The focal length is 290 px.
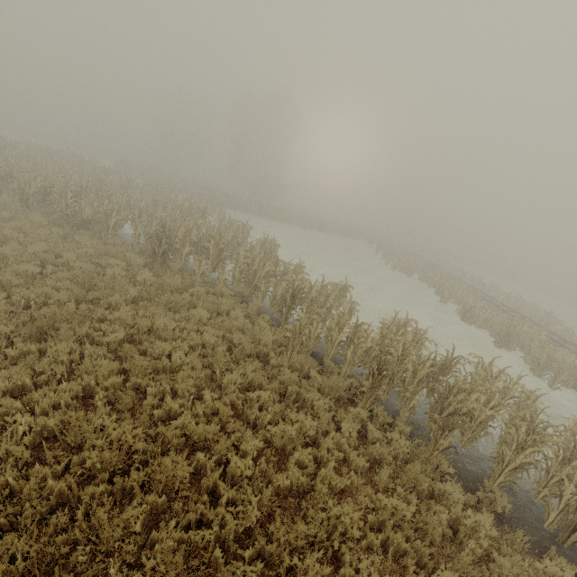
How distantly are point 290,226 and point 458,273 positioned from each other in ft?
74.7

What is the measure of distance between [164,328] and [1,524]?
16.0 feet

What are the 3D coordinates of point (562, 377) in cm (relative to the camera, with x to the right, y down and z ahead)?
(1173, 381, 1237)

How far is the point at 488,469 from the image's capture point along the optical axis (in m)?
7.05

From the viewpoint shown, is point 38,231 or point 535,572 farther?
point 38,231

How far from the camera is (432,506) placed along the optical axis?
5.35m

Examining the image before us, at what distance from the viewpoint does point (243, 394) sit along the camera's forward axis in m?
7.02

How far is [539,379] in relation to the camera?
1340 cm

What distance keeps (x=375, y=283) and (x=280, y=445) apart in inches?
765

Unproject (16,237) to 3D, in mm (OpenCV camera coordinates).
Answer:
(-10548, -1977, 11195)

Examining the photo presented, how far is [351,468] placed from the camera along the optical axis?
578cm

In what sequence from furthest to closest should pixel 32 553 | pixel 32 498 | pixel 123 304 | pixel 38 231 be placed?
pixel 38 231
pixel 123 304
pixel 32 498
pixel 32 553

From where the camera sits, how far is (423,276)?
27766 mm

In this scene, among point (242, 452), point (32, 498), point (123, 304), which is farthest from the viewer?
point (123, 304)

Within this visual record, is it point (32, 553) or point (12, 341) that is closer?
point (32, 553)

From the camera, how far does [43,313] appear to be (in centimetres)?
687

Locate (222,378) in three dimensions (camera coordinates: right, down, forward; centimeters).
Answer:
(-162, 219, 704)

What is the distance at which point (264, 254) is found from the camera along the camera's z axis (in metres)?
14.0

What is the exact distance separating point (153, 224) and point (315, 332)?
1033 cm

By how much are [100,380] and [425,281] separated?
2854 cm
